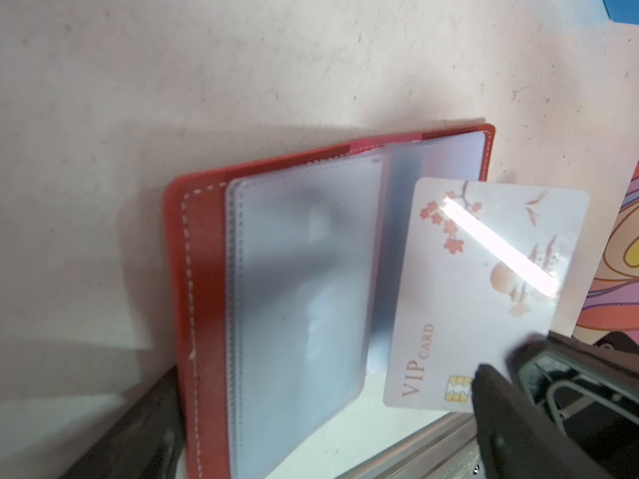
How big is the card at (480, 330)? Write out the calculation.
Actual size ≈ 8.4 cm
Opposite edges: (468, 411), (502, 184)
Apparent size = √((502 - 468)² + (411 - 184)²) = 230 px
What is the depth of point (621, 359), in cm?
13.3
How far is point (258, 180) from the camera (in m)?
0.085
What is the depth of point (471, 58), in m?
0.146
